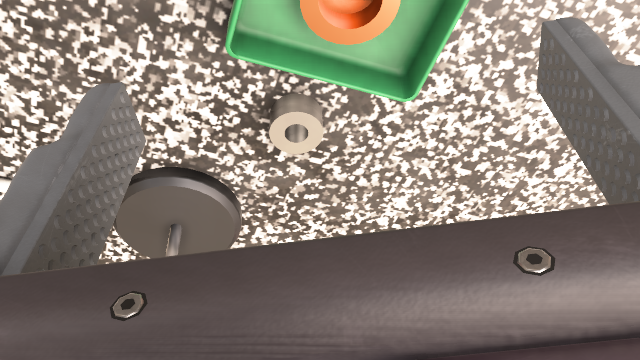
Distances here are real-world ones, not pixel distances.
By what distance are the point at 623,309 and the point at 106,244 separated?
1.563 feet

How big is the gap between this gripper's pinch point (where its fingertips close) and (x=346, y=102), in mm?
240

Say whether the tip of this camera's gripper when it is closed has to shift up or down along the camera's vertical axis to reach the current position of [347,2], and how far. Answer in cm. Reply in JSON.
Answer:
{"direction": "up", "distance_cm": 7.8}

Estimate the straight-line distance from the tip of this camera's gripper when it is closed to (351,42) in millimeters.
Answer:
190

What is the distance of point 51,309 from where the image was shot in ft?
0.250

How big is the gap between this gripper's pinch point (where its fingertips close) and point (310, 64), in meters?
0.199

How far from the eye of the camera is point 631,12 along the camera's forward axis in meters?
0.363

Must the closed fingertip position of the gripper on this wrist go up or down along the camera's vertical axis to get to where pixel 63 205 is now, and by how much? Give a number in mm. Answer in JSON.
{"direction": "down", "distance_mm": 31}

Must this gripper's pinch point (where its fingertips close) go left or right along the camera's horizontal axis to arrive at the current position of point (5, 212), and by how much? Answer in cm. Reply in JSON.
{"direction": "left", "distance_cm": 6.6}

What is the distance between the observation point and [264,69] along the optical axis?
379 mm

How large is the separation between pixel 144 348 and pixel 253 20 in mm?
306

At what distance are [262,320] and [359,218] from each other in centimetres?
41.4

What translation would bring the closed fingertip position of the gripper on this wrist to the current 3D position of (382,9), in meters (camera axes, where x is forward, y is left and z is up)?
(0.168, -0.032, 0.069)

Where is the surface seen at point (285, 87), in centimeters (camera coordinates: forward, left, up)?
(39.0, 2.3, 6.1)

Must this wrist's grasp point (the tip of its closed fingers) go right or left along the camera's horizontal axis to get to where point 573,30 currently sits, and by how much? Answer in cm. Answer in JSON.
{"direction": "right", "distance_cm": 5.8}

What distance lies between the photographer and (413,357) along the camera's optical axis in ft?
0.212

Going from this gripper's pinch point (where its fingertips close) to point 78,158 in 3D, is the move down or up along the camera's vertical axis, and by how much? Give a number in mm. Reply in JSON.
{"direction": "down", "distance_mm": 21}

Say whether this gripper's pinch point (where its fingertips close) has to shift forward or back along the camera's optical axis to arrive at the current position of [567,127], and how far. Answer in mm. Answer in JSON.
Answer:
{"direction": "back", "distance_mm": 22}

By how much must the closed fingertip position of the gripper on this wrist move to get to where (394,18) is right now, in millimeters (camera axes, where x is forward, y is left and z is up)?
(193, -42, 71)

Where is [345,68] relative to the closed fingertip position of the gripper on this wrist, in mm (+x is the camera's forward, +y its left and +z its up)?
(204, -13, 43)
